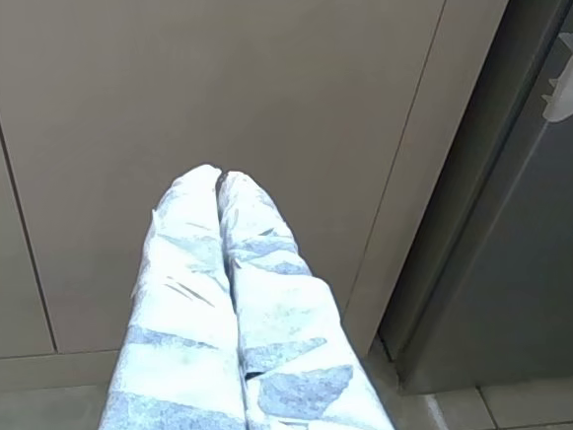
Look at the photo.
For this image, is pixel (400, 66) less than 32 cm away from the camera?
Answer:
no
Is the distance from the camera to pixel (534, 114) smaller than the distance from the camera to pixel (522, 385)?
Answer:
yes
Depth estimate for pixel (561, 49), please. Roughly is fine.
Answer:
Somewhere near 68 cm.
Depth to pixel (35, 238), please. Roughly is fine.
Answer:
Looks like 76 cm.
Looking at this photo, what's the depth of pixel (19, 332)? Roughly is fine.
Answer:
Roughly 90 cm.
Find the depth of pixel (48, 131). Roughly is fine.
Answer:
I'd estimate 65 cm.
